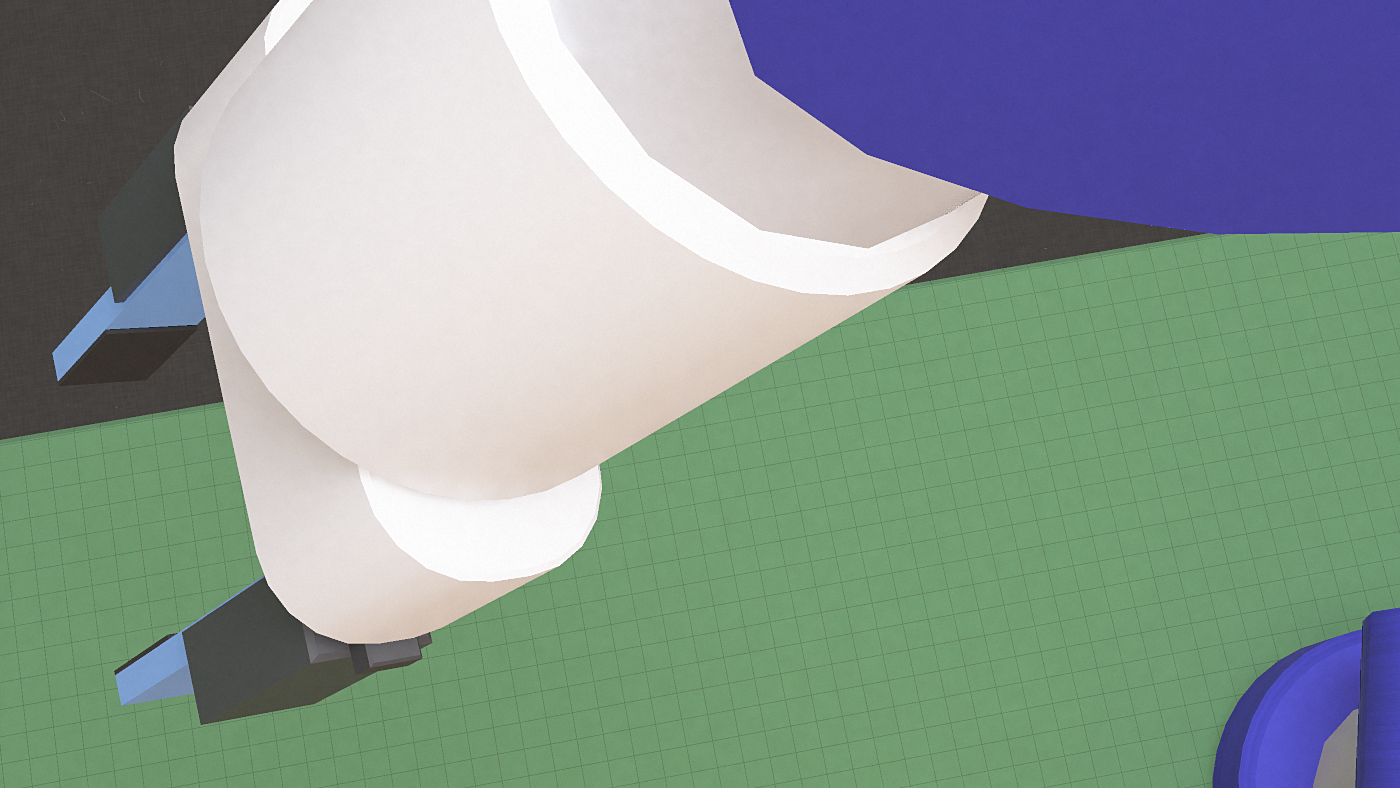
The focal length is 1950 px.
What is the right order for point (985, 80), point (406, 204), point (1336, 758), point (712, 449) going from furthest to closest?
point (712, 449), point (1336, 758), point (406, 204), point (985, 80)

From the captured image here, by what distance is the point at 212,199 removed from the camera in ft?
0.79

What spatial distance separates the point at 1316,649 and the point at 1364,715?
0.231 ft

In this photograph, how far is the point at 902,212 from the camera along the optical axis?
0.19m

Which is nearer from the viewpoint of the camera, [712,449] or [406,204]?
[406,204]

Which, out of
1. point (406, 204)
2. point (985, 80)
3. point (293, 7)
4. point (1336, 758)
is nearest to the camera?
point (985, 80)

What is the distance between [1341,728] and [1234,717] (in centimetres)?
3.8

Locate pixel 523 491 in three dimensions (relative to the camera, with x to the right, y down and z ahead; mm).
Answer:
(-23, 13, 255)

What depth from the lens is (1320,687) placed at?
1.982 feet

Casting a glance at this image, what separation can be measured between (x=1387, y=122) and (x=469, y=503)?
13.9 cm

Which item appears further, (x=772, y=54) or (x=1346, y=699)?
(x=1346, y=699)

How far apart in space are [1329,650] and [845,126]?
1.601 ft

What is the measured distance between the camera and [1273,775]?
1.959 ft

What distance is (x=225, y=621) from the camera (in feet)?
1.01

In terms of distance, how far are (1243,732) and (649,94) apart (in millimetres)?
477

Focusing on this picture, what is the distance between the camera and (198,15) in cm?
159.8

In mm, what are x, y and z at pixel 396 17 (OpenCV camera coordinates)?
(-32, -39, 202)

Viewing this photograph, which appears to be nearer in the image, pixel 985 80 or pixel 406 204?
pixel 985 80

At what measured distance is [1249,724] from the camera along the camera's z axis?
0.60m

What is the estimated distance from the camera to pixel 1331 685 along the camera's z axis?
604 millimetres

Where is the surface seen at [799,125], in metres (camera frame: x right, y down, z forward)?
(0.009, -0.025, 0.179)

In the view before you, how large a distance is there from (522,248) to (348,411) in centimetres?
4.7

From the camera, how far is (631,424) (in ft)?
0.77
